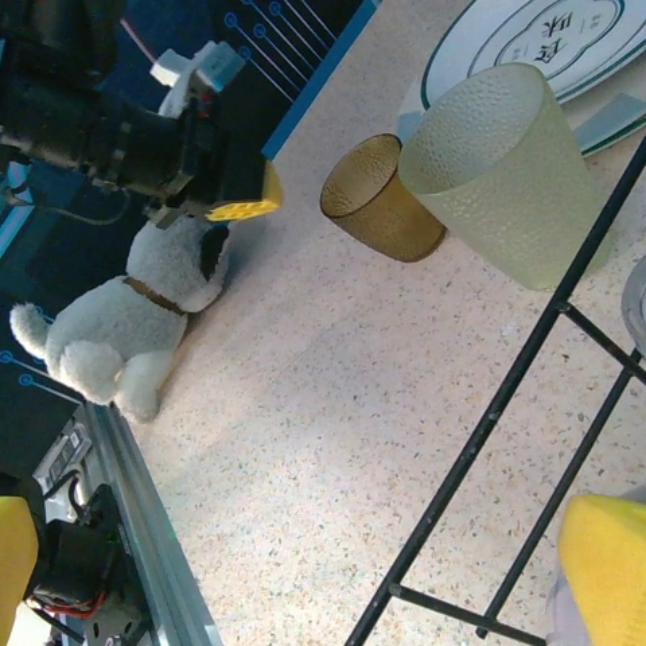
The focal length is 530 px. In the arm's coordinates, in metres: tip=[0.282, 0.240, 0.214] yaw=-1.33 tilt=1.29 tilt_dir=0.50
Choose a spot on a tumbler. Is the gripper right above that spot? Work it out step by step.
Tumbler: pixel (508, 175)
Spot straight below the gripper: (567, 639)
Gap right in the image ~ 0.048 m (measured in the arm's xy plane; from this camera angle, the point appears left of the landing spot)
Gap up in the image ~ 0.174 m
Image right, in the arm's axes = (cos(yaw), sin(yaw)) = (cos(-1.33), sin(-1.33)) = (0.238, -0.971)
Image up, in the arm's axes = (-sin(yaw), cos(yaw)) = (0.971, 0.238)
Move = gap right * image right + gap up * image up = 0.048 * (0.238, -0.971) + 0.174 * (0.971, 0.238) = (0.180, -0.005) m
Target = tip + move = (0.282, 0.240) + (0.180, -0.005) = (0.462, 0.235) m
Length of the move = sqrt(0.180**2 + (-0.005)**2) = 0.180 m
Lined up (within 0.02 m)? 0.180 >= 0.02, so no
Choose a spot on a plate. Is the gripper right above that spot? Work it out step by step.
Plate: pixel (556, 54)
Spot straight below the gripper: (567, 639)
Gap right in the image ~ 0.106 m (measured in the arm's xy plane; from this camera angle, the point appears left of the landing spot)
Gap up in the image ~ 0.355 m
Image right, in the arm's axes = (cos(yaw), sin(yaw)) = (cos(-1.33), sin(-1.33)) = (0.238, -0.971)
Image up, in the arm's axes = (-sin(yaw), cos(yaw)) = (0.971, 0.238)
Move = gap right * image right + gap up * image up = 0.106 * (0.238, -0.971) + 0.355 * (0.971, 0.238) = (0.370, -0.018) m
Target = tip + move = (0.282, 0.240) + (0.370, -0.018) = (0.652, 0.222) m
Length of the move = sqrt(0.370**2 + (-0.018)**2) = 0.370 m
Lined up (within 0.02 m)? 0.370 >= 0.02, so no
